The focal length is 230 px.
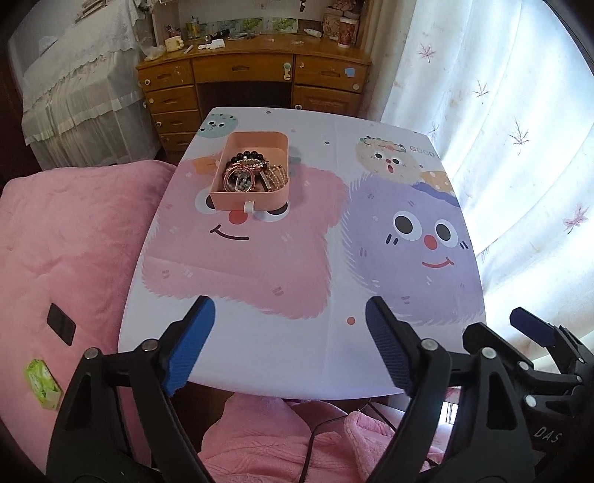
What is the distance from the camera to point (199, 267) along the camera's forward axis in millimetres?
344

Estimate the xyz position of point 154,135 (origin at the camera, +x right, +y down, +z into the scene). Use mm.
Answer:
(-938, -664, 1255)

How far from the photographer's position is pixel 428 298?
33.4 centimetres

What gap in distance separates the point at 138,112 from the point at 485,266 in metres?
1.714

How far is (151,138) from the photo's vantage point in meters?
1.244

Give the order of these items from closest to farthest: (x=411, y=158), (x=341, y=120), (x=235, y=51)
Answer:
1. (x=411, y=158)
2. (x=341, y=120)
3. (x=235, y=51)

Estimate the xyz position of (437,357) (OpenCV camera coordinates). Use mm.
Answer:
(52, 45, 61)

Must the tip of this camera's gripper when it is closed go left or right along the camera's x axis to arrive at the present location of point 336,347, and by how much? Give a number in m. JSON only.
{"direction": "right", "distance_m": 0.065}

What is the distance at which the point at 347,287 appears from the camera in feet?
1.118

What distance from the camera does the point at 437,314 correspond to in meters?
0.319

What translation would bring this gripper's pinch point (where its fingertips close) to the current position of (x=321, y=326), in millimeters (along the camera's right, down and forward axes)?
(44, 102, 180)

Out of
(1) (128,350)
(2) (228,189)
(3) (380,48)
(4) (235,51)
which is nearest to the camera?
(1) (128,350)

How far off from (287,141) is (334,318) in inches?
13.62

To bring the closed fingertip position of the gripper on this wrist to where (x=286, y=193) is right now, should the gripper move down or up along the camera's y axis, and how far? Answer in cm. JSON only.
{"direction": "up", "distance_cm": 10.2}

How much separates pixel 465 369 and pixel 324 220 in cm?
35.3

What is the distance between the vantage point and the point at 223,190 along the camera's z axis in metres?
0.403

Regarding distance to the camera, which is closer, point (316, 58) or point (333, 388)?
point (333, 388)

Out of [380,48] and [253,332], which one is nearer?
[253,332]

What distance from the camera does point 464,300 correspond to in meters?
0.330

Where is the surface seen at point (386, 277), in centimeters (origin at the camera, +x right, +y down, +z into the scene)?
(15.9, 7.5, 35.2)

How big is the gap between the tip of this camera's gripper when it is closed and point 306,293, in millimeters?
212

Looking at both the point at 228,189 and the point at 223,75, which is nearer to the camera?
the point at 228,189

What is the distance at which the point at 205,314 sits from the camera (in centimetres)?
9.8

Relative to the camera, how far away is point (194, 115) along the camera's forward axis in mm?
1086

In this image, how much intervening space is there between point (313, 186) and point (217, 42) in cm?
99.1

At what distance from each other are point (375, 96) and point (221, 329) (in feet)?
3.309

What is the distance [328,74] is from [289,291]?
0.983 m
